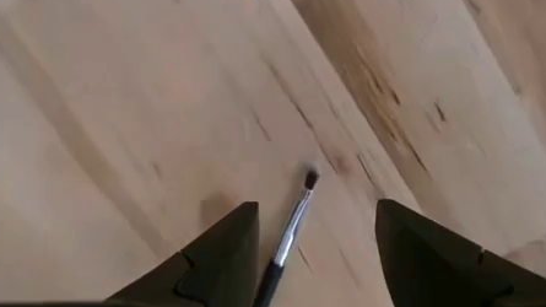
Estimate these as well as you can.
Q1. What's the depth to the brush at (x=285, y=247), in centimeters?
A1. Depth: 14.8 cm.

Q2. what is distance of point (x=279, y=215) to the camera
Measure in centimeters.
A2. About 14.8 cm from the camera.

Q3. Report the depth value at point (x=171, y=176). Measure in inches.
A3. 5.9 in.

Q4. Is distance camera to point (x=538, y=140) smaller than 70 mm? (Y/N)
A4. N

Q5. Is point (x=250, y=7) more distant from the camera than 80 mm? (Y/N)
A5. Y

